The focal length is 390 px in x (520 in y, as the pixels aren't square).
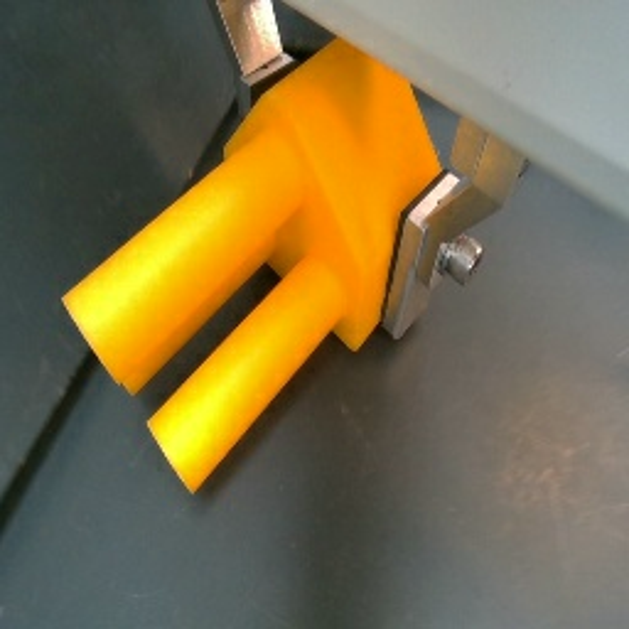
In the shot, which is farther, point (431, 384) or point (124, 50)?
point (124, 50)

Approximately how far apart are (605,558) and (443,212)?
0.084 m

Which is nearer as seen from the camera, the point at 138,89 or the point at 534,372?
the point at 534,372

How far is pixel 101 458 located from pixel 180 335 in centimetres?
4.4

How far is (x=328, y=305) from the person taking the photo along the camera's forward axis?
0.410 feet

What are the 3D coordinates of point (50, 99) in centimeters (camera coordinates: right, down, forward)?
(-9.3, -5.9, 13.8)

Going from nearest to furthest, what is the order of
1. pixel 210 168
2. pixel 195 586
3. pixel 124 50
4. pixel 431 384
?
pixel 195 586 → pixel 431 384 → pixel 124 50 → pixel 210 168

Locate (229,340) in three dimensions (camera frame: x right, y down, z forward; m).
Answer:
(-0.024, 0.005, 0.119)

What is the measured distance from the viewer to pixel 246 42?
0.473 ft

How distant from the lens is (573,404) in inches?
4.98

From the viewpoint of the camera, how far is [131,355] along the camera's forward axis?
0.096 metres

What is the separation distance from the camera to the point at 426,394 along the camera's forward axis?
0.426 feet

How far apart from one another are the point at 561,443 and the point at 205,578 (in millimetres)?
112

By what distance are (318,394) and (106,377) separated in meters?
0.075

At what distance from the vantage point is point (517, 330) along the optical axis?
0.142 meters

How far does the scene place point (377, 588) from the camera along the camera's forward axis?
0.336 feet

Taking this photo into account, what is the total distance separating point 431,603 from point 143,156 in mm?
160

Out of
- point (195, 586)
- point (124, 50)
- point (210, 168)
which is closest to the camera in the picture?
point (195, 586)

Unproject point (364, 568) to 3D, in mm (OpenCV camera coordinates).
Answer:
(16, 52, 105)

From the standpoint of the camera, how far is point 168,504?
0.114m

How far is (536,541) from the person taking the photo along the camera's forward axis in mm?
107

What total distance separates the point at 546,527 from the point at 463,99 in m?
0.094
